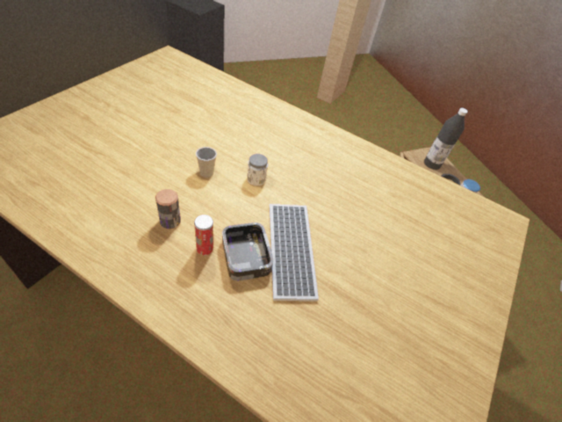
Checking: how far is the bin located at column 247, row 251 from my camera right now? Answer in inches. 44.5 in, roughly.
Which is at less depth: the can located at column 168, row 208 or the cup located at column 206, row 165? It's the can.
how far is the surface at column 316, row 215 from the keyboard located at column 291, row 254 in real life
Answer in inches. Somewhere around 8.0 in.
